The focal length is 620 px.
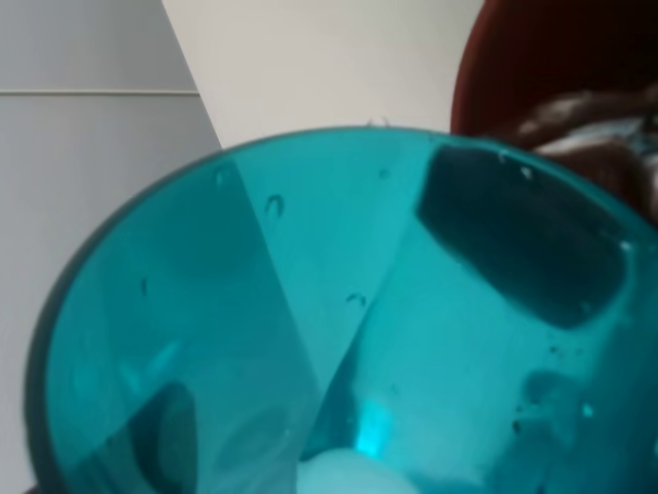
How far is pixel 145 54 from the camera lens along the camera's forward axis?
1.826 feet

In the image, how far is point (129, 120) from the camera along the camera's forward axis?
52.5 centimetres

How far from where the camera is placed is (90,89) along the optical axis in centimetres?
52.2

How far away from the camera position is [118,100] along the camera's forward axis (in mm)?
528

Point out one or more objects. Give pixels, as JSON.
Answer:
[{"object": "red cup", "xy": [555, 62]}, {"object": "teal cup", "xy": [309, 310]}]
